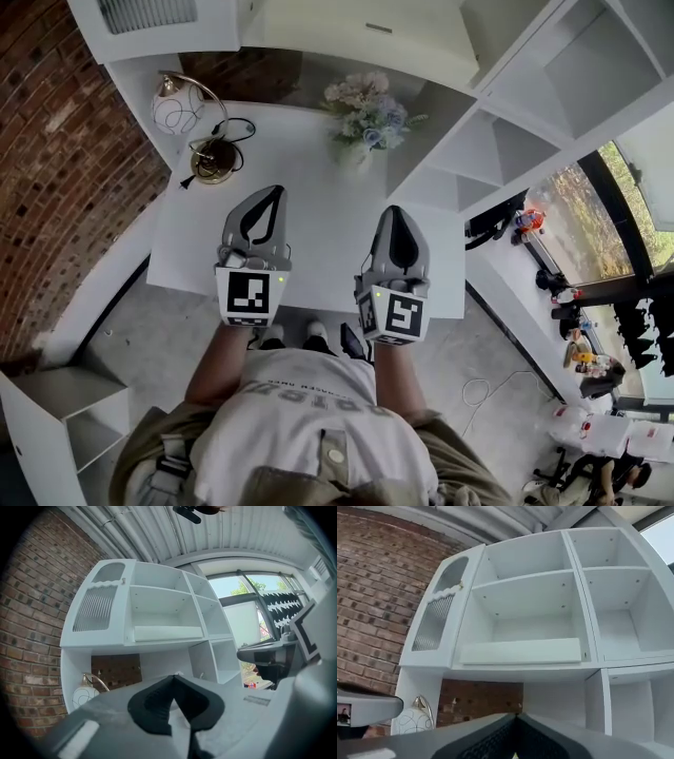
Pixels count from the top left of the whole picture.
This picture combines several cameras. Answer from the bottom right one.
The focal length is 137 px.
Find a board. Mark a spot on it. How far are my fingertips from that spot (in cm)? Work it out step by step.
Where the fingertips would meet: pixel (508, 710), depth ≈ 10.7 cm
Board: pixel (520, 652), depth ≈ 33.7 cm
Forward = object depth - fingertip depth = 33.7 - 10.7 = 23.0 cm
Right of the fingertips ≈ 1.6 cm
Down from the fingertips ≈ -3.6 cm
Straight-line distance = √(forward² + right² + down²) = √(23.0² + 1.6² + (-3.6)²) = 23.3 cm
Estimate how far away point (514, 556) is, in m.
0.657
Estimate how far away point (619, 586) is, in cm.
42.0
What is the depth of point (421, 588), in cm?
79.6
